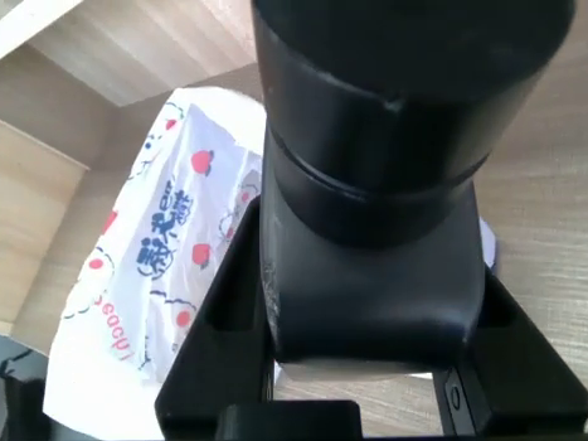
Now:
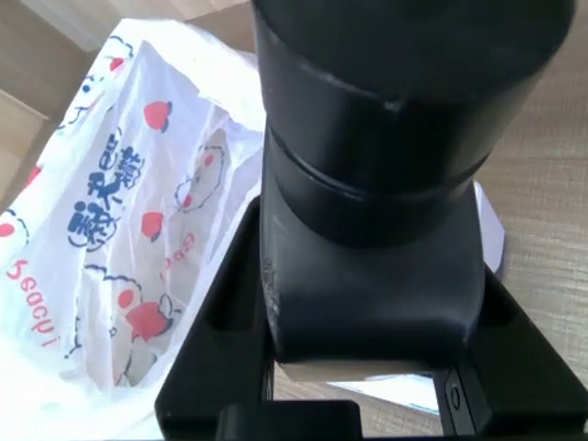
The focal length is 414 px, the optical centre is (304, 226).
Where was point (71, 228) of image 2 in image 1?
[139, 260]
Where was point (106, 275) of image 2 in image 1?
[166, 299]
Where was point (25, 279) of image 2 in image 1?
[105, 304]
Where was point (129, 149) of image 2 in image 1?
[180, 192]
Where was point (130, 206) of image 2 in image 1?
[182, 239]
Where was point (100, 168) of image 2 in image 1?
[160, 209]
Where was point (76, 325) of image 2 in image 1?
[145, 343]
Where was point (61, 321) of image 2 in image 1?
[134, 339]
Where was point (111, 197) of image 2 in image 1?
[168, 232]
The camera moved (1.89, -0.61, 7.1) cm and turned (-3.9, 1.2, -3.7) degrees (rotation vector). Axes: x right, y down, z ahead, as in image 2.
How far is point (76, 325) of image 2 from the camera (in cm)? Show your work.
In image 1: (145, 343)
Lens distortion: small
With the camera's turn undone = (145, 343) rotated by (3.9, -1.2, 3.7) degrees = (131, 303)
Parallax in x = 131 - 76 = 55 px
Pixels from centre = 131 - 304 = -173 px
Depth = (focal length * move right - pixels from centre * move ahead) / parallax = (414 * 1.89 - (-173) * 7.1) / 55 = (782.46 - (-1228.3)) / 55 = 2010.76 / 55 = 36.6 cm
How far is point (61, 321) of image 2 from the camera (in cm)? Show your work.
In image 1: (134, 339)
Lens distortion: small
With the camera's turn undone = (134, 339) rotated by (3.9, -1.2, 3.7) degrees = (120, 299)
Parallax in x = 120 - 61 = 59 px
Pixels from centre = 120 - 304 = -184 px
Depth = (focal length * move right - pixels from centre * move ahead) / parallax = (414 * 1.89 - (-184) * 7.1) / 59 = (782.46 - (-1306.4)) / 59 = 2088.86 / 59 = 35.4 cm
